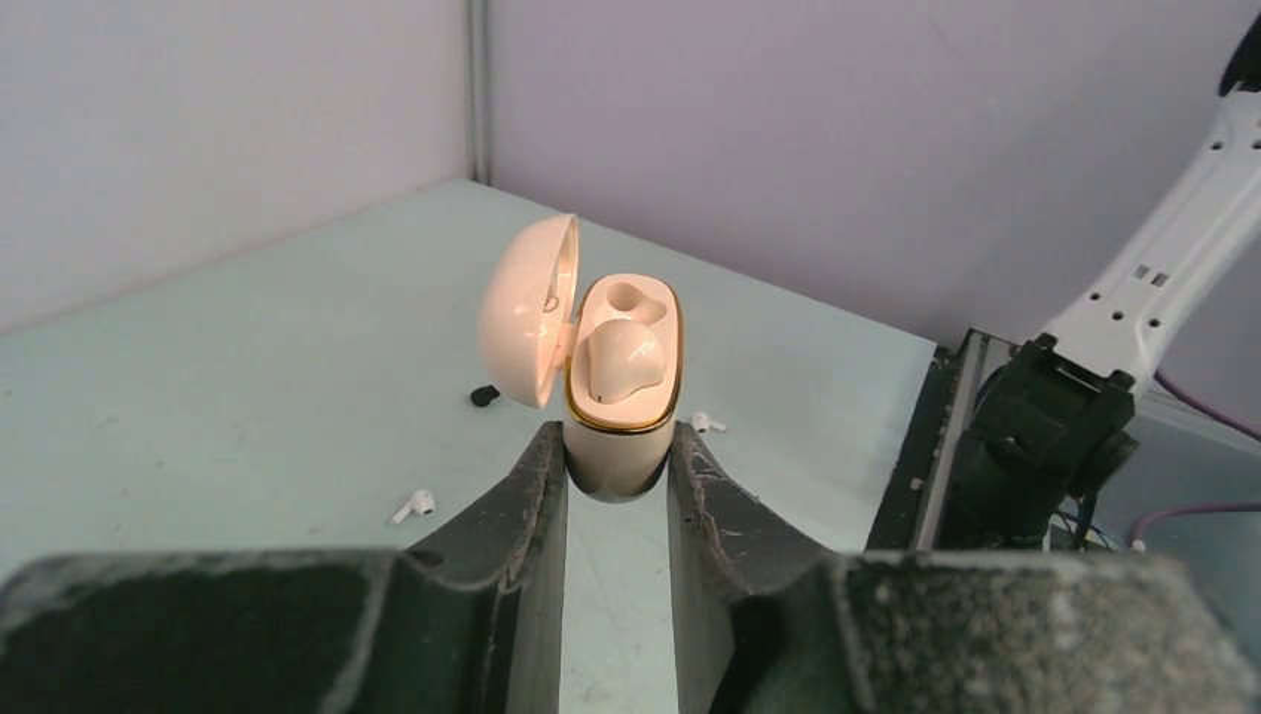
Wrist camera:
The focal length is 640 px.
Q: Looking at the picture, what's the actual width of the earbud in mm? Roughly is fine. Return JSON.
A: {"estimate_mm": 14}
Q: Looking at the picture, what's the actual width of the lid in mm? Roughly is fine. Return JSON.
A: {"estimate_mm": 17}
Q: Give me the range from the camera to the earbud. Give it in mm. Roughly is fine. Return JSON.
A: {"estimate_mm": 117}
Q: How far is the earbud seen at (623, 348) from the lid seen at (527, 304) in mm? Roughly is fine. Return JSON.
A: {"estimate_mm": 19}
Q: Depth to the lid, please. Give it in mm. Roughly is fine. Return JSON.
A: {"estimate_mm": 115}
